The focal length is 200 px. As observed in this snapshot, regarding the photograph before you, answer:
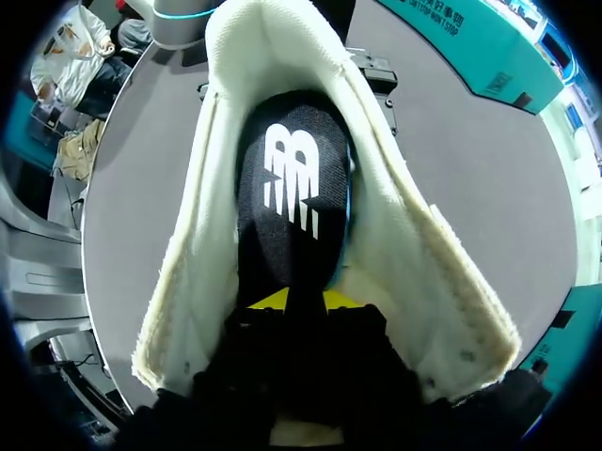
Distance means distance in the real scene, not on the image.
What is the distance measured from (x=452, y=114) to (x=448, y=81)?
7.0cm

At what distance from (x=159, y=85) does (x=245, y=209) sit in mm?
314

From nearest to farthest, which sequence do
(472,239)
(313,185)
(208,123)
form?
1. (208,123)
2. (313,185)
3. (472,239)

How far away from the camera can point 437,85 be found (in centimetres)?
16.4

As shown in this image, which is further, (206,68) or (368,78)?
(206,68)

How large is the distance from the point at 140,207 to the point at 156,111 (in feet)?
0.464

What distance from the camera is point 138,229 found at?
15.5 centimetres

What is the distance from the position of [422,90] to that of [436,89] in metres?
0.026

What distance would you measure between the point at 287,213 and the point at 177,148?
0.525 ft

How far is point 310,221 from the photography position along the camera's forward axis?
3.74 inches

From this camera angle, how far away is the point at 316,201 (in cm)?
9.4

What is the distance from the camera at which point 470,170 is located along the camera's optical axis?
0.464 feet

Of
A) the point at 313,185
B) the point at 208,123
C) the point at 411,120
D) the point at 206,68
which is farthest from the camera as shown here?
the point at 206,68

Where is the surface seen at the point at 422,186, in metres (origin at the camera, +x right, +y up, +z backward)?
(0.096, 0.024, -0.142)

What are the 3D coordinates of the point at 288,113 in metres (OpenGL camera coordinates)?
(-0.009, 0.053, -0.092)

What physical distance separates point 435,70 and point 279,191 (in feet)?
0.897

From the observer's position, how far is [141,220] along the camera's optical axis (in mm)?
157

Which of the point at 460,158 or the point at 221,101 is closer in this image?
the point at 221,101

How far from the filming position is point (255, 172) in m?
0.096

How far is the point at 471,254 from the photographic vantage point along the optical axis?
0.127 meters

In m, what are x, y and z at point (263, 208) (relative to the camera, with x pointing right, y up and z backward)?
(-0.020, 0.004, -0.097)

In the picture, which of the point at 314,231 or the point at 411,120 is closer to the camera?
the point at 314,231

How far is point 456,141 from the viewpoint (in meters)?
0.148
